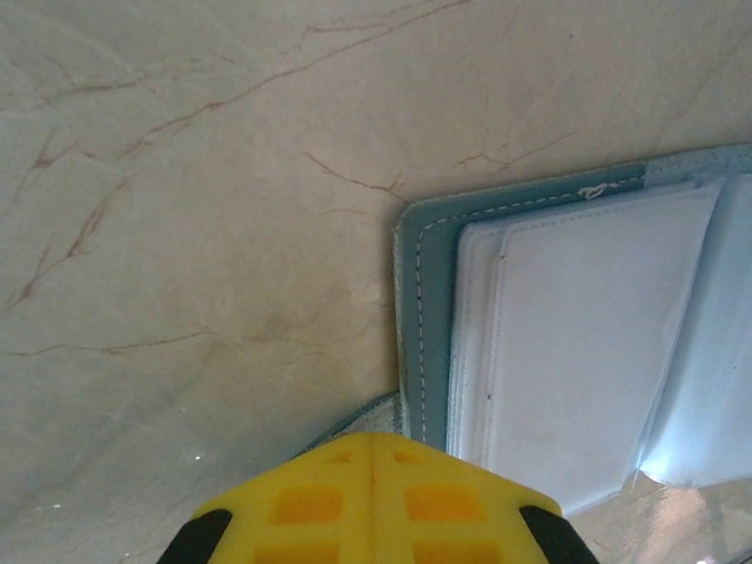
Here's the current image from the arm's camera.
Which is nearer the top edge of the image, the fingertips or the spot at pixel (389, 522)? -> The fingertips are nearer the top of the image than the spot at pixel (389, 522).
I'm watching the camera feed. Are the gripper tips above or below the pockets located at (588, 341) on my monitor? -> The gripper tips appear below the pockets located at (588, 341) in the photo.
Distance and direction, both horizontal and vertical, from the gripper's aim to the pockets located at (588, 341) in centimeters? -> 4.8 cm right and 1.6 cm up.
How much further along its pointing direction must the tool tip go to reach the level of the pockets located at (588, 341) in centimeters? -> 1.9 cm from the fingertips.
